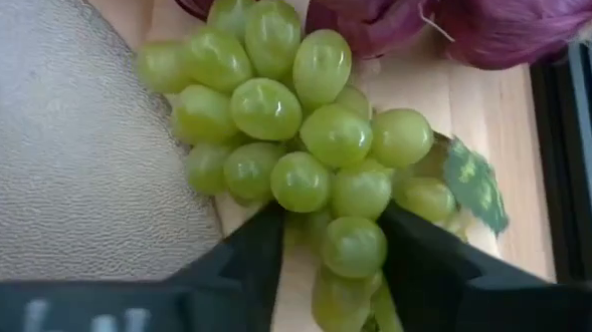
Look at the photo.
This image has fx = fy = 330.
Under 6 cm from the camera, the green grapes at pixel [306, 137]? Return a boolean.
false

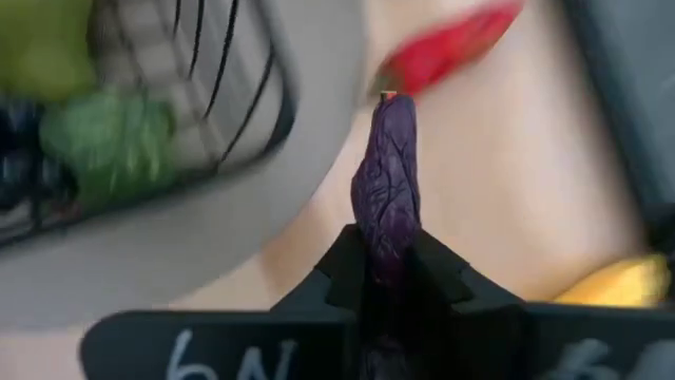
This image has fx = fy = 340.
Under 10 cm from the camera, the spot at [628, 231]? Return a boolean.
false

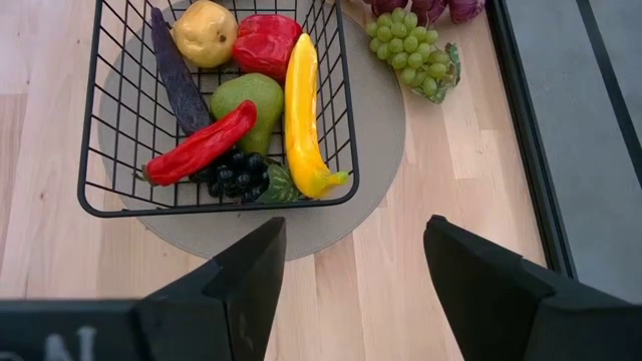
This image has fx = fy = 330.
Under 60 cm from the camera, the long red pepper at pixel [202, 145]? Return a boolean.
true

